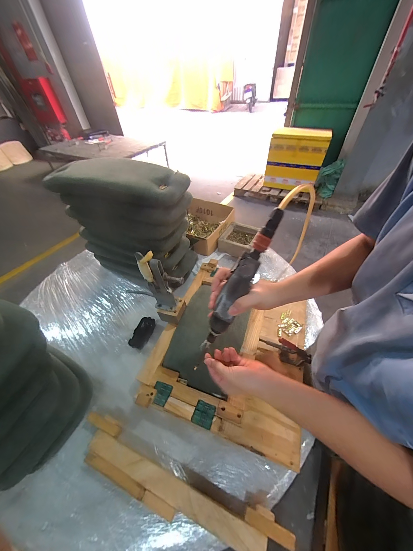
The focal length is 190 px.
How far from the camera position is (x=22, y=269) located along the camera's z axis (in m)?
1.983

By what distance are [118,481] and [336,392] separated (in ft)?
1.572

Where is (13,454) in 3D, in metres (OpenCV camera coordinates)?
(-0.368, 0.341, 0.359)

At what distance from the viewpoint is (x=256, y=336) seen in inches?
22.84

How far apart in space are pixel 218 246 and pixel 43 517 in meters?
0.913

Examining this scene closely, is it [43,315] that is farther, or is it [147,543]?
[43,315]

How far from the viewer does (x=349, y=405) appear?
29.7 cm

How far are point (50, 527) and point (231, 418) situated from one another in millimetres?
424

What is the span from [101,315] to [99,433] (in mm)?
377

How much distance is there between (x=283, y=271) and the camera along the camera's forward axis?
0.825 meters

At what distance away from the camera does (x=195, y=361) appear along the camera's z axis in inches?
20.47

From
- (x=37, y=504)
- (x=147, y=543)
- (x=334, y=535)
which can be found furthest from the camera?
(x=334, y=535)

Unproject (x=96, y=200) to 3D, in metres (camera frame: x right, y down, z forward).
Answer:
(-0.309, -0.210, 0.548)

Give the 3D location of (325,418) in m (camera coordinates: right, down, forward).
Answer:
(0.185, 0.224, 0.294)

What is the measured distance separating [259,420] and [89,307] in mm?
706

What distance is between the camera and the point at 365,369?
0.827ft

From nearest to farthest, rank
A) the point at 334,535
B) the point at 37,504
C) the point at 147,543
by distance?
1. the point at 147,543
2. the point at 37,504
3. the point at 334,535

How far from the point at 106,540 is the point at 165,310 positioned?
476 millimetres

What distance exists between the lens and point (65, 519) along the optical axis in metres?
0.386

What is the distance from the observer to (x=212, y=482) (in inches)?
16.02

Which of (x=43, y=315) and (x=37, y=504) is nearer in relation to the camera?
(x=37, y=504)

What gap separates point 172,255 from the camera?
74.1cm

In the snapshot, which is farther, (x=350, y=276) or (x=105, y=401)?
(x=105, y=401)
